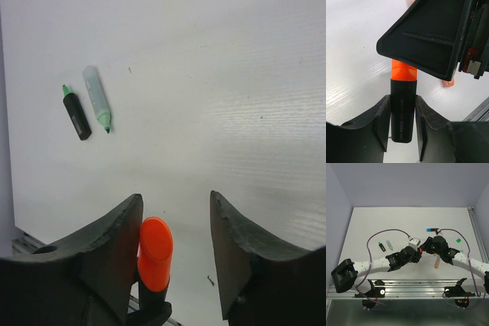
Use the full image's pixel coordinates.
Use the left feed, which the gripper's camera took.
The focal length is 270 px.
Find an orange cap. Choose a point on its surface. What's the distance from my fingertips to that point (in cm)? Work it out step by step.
Where the fingertips would meet: pixel (175, 199), depth ~ 14.9 cm
Orange cap: pixel (155, 253), depth ~ 13.1 cm
Ahead = object depth - fingertip depth = 13.1 - 14.9 = -1.8 cm
Right of the fingertips ~ -1.0 cm
Down from the fingertips ~ 2.4 cm
Distance = sqrt(ahead**2 + right**2 + down**2) = sqrt((-1.8)**2 + (-1.0)**2 + 2.4**2) = 3.2 cm
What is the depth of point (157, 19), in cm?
30.1
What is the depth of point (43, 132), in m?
0.51
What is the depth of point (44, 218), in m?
0.53
